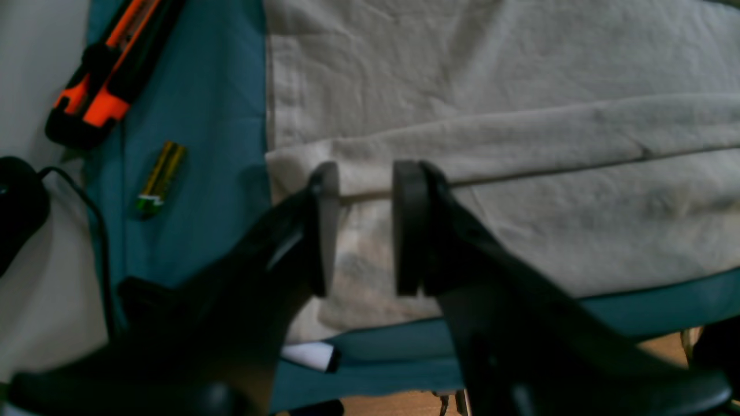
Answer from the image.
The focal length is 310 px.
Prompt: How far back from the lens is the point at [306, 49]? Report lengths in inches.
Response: 8.9 inches, roughly.

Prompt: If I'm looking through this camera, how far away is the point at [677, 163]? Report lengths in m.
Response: Its depth is about 0.218 meters.

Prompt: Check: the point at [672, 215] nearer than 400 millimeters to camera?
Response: yes

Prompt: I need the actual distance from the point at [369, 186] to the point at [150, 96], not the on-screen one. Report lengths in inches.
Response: Best guess: 6.7 inches.

